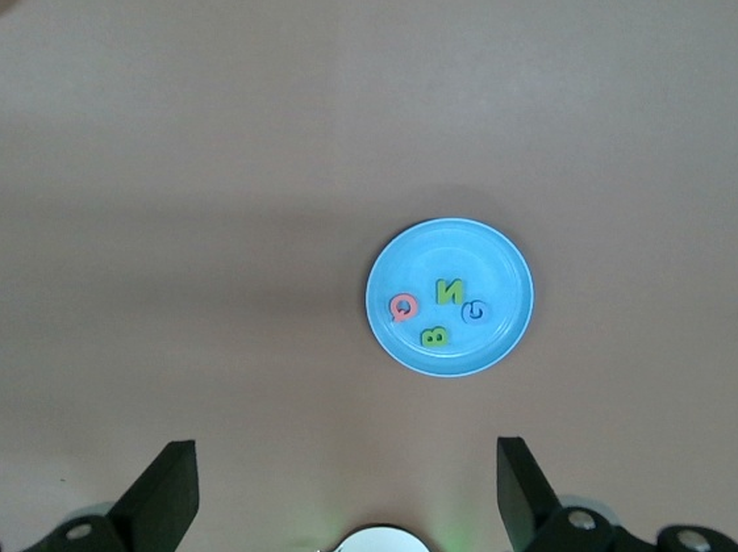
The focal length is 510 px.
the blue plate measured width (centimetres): 19.8
